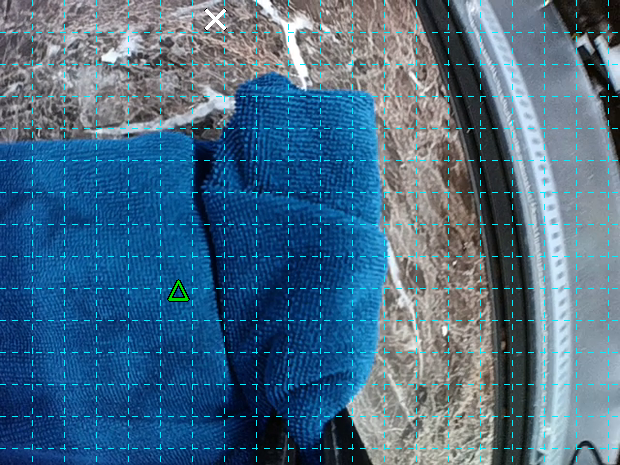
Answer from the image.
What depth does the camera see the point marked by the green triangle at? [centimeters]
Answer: Depth: 8.2 centimetres.
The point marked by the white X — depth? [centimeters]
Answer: I'd say 11.6 centimetres.
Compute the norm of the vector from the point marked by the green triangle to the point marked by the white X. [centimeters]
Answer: Approximately 11.0 centimetres.
